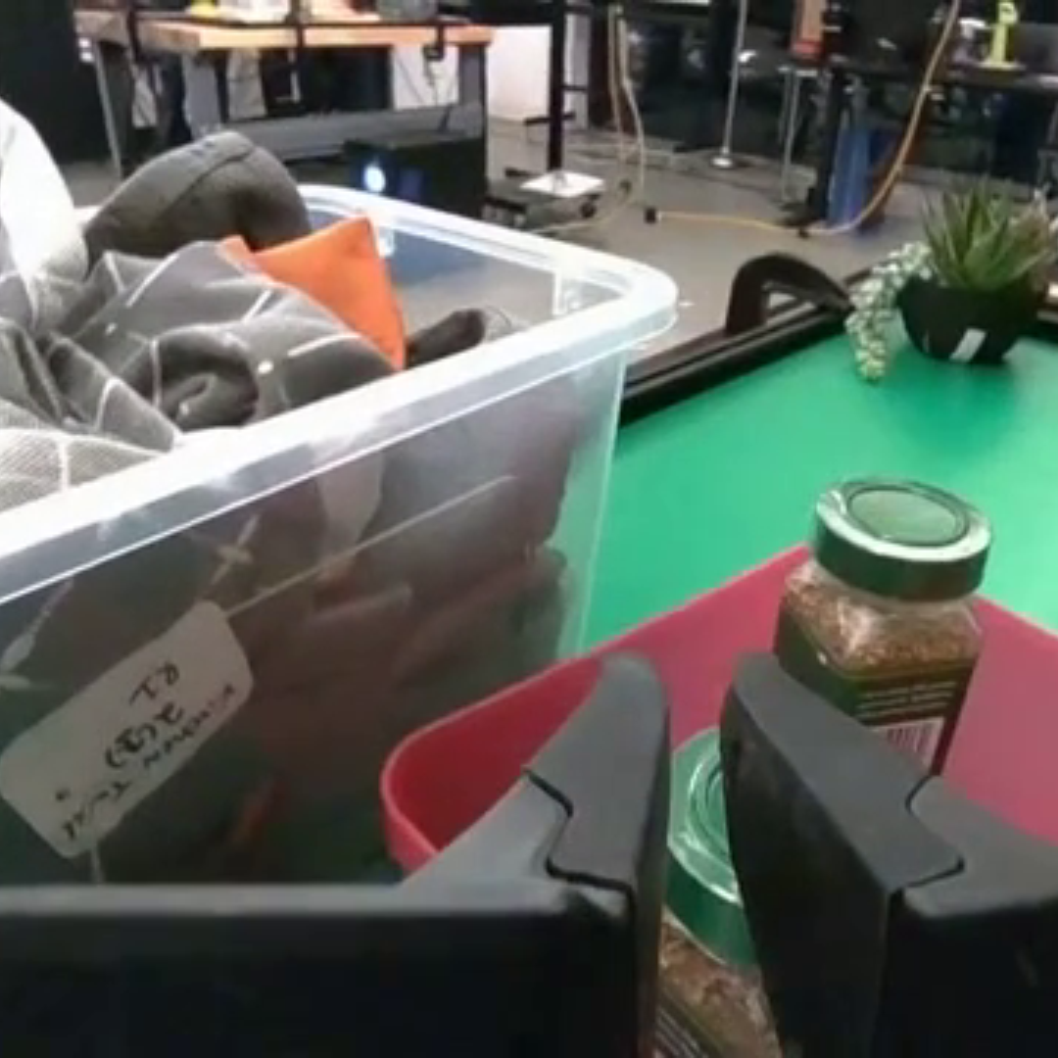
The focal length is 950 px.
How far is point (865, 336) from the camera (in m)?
0.660
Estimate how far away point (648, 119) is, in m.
4.534
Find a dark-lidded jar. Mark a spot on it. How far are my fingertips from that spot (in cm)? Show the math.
Where the fingertips would meet: pixel (688, 704), depth ≈ 11.0 cm
Dark-lidded jar: pixel (880, 633), depth ≈ 24.0 cm
Ahead = object depth − fingertip depth = 24.0 − 11.0 = 13.0 cm
Right of the fingertips ≈ 6.1 cm
Down from the fingertips ≈ 0.5 cm
Total distance = √(ahead² + right² + down²) = √(13.0² + 6.1² + 0.5²) = 14.4 cm
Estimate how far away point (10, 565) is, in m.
0.140
